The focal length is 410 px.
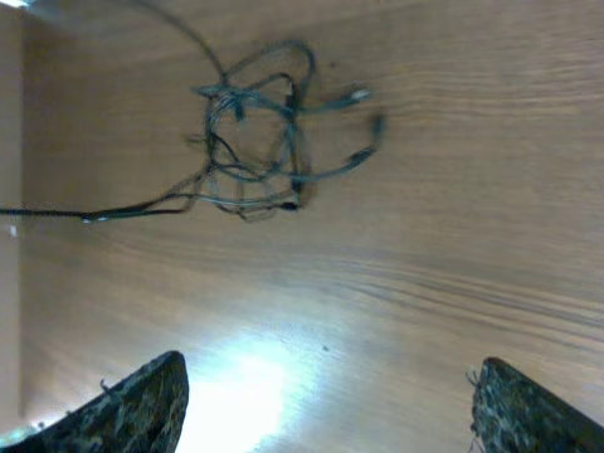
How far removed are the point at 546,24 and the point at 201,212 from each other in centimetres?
40.9

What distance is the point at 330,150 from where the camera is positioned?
40.7 centimetres

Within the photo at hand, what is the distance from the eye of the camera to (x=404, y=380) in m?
0.365

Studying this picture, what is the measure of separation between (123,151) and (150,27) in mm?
180

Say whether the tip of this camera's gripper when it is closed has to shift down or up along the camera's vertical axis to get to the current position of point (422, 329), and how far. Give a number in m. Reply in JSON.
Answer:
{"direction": "down", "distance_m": 0.056}

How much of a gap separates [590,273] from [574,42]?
0.553 feet

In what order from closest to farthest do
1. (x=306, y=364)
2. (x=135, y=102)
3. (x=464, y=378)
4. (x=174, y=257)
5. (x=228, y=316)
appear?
(x=464, y=378), (x=306, y=364), (x=228, y=316), (x=174, y=257), (x=135, y=102)

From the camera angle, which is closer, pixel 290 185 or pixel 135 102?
pixel 290 185

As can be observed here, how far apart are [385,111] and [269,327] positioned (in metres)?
0.263

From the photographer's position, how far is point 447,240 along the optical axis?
338mm

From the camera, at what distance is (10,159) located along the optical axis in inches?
32.32

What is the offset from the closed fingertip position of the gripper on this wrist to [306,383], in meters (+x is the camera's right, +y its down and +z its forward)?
(-0.002, 0.131, 0.338)

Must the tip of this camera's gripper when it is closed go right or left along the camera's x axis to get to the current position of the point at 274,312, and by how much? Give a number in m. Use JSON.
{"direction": "left", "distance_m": 0.037}

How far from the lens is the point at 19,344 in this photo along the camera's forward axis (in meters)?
0.863

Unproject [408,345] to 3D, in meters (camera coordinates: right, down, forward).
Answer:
(0.096, 0.107, 0.362)

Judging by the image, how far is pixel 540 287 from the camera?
29.6 centimetres

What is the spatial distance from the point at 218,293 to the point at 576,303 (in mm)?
380

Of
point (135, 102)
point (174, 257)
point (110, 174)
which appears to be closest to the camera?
point (174, 257)

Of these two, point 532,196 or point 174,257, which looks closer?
point 532,196

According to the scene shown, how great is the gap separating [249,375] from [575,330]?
13.50 inches

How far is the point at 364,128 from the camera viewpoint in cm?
38.4

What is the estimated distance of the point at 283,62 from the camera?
440mm

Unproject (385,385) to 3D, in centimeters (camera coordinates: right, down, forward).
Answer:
(7.9, 14.9, 37.7)

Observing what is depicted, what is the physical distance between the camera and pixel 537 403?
6.7cm

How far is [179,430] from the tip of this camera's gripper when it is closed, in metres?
0.037

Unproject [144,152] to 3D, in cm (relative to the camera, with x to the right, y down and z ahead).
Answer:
(-22.2, -10.4, 59.7)
